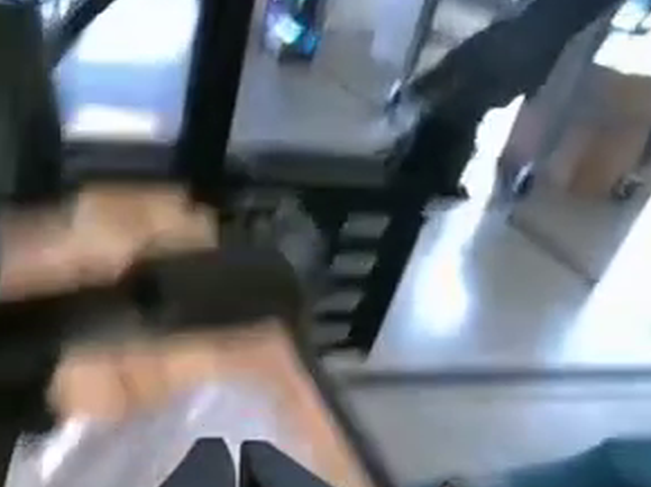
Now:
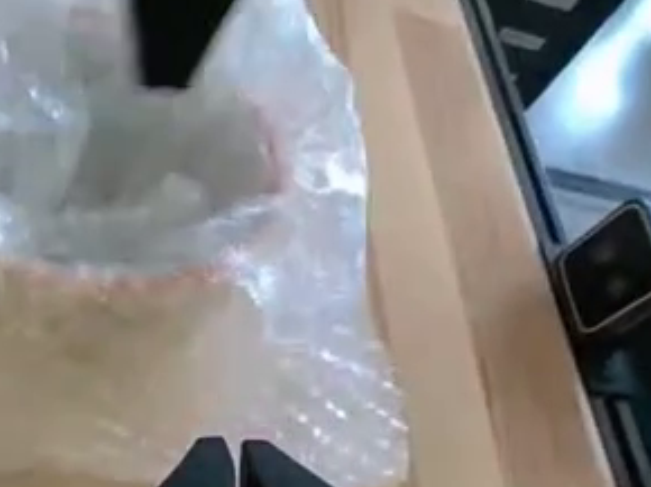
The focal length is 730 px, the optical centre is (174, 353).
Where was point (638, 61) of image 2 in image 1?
[468, 262]
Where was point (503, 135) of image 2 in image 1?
[331, 423]
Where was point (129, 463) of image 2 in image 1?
out of view
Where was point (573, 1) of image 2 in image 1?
[370, 265]
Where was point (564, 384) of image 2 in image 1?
out of view
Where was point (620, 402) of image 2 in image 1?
out of view
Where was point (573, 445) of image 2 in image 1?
out of view
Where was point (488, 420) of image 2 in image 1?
out of view
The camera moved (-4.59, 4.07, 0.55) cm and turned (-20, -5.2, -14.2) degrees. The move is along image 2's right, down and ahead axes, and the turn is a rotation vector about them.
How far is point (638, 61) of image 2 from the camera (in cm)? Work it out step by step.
In image 1: (468, 262)
Lens distortion: too large to triangulate
Depth ~ 210.8 cm
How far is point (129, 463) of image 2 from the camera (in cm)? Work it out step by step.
In image 1: out of view, so can't triangulate
Depth ~ 22.8 cm
